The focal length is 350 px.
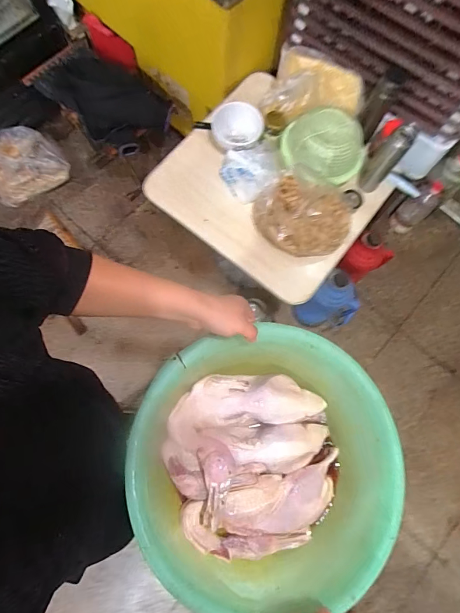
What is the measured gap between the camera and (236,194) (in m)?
1.056

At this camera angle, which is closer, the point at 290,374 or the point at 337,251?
the point at 290,374

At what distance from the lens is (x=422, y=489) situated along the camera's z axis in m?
1.367

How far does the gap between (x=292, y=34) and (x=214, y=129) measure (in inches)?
13.75

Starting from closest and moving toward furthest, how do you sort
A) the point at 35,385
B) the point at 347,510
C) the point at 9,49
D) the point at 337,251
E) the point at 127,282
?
1. the point at 35,385
2. the point at 127,282
3. the point at 347,510
4. the point at 337,251
5. the point at 9,49

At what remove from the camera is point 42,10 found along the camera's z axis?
143.1 centimetres

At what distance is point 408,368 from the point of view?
1.492m

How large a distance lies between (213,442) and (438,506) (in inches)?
50.19

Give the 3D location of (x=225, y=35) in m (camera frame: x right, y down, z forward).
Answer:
(-0.014, -0.899, 1.198)

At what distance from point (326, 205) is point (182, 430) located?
29.33 inches

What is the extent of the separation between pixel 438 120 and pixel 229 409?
3.355 feet

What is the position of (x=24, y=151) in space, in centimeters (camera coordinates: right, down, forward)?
(-91.3, -68.5, 157.2)

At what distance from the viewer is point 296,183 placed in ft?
3.381

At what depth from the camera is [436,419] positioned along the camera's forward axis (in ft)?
4.716

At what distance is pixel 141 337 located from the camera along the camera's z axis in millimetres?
1473

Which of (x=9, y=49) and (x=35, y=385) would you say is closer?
(x=35, y=385)

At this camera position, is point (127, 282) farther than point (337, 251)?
No

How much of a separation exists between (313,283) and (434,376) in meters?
0.866

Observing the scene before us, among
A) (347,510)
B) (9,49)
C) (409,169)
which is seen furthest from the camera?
(9,49)

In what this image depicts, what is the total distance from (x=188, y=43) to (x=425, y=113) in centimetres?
84.6

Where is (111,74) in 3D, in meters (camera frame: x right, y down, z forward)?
(-0.469, -0.914, 1.411)

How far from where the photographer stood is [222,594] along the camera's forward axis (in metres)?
0.452

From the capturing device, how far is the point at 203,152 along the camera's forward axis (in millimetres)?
1104
